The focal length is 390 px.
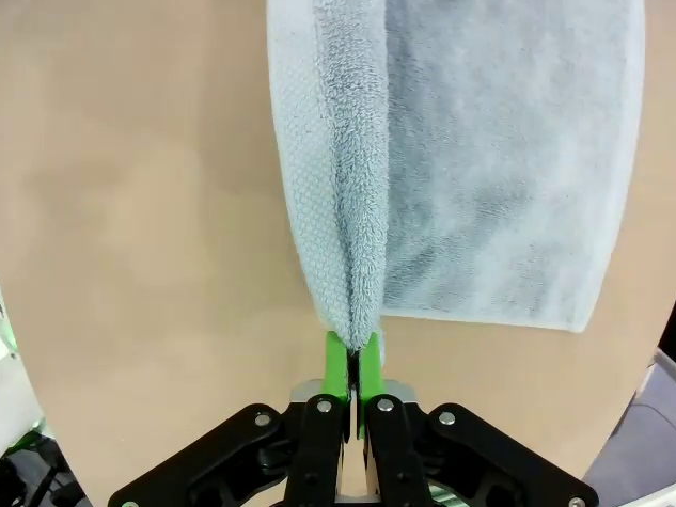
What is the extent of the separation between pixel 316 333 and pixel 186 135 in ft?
0.49

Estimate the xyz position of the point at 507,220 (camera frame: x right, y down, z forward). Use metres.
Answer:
(0.106, -0.021, 0.226)

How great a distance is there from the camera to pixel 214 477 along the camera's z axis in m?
0.08

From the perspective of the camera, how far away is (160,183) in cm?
21.8

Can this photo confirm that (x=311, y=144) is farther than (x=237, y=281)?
No

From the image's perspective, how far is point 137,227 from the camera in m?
0.23

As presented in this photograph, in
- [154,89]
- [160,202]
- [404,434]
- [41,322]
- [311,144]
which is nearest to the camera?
[404,434]

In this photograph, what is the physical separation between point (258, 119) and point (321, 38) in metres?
0.10

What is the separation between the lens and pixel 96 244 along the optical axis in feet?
0.76

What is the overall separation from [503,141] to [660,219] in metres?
0.16

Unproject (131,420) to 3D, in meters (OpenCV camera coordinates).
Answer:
(-0.183, 0.147, 0.287)

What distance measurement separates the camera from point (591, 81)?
193mm

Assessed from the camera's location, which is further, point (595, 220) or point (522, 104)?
point (595, 220)

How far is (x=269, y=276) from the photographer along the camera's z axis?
0.24m

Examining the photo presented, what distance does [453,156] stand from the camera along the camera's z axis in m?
0.21

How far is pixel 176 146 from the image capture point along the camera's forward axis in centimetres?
21.1

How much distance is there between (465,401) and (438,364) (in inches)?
1.86

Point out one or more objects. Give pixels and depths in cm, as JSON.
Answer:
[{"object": "towel", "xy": [466, 158], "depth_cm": 21.3}]
